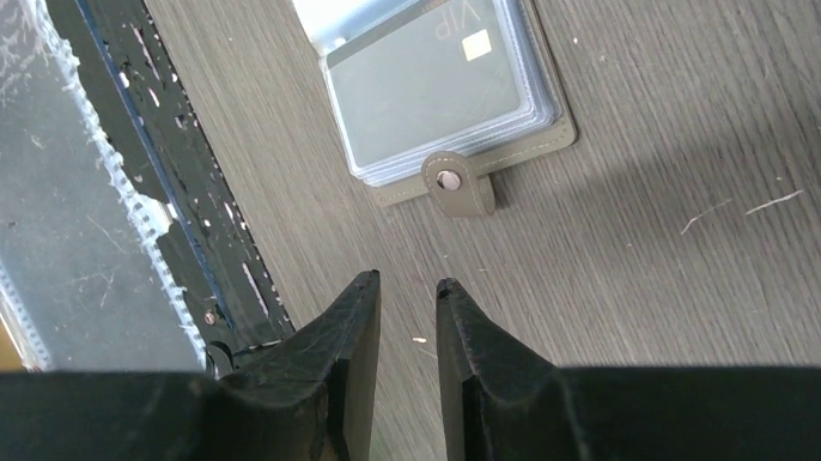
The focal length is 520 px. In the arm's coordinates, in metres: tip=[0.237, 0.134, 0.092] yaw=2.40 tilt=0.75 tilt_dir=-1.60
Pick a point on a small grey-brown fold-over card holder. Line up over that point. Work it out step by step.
Small grey-brown fold-over card holder: at (449, 102)
Spot straight below the gripper: (514, 211)
Error right in the image ≈ -0.024 m
Error up in the image ≈ 0.046 m
Image right, in the arm's axes = (cos(yaw), sin(yaw)) = (cos(2.40), sin(2.40)) = (-0.737, 0.675)
Image up, in the arm's axes = (-sin(yaw), cos(yaw)) = (-0.675, -0.737)
Move = error right × image right + error up × image up = -0.024 × (-0.737, 0.675) + 0.046 × (-0.675, -0.737) = (-0.013, -0.050) m
New position = tip + move = (0.237, 0.134) + (-0.013, -0.050) = (0.224, 0.084) m
Distance to move = √((-0.013)² + (-0.050)²) = 0.052 m
Lined up before the move (within 0.02 m)? 0.052 ≥ 0.02, so no
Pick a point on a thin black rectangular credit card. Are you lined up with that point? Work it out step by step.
Thin black rectangular credit card: at (424, 80)
Spot straight below the gripper: (514, 211)
Error right in the image ≈ -0.036 m
Error up in the image ≈ 0.053 m
Image right, in the arm's axes = (cos(yaw), sin(yaw)) = (cos(2.40), sin(2.40)) = (-0.737, 0.675)
Image up, in the arm's axes = (-sin(yaw), cos(yaw)) = (-0.675, -0.737)
Move = error right × image right + error up × image up = -0.036 × (-0.737, 0.675) + 0.053 × (-0.675, -0.737) = (-0.009, -0.063) m
New position = tip + move = (0.237, 0.134) + (-0.009, -0.063) = (0.228, 0.071) m
Distance to move = √((-0.009)² + (-0.063)²) = 0.064 m
Lined up (within 0.02 m)? 0.064 ≥ 0.02, so no
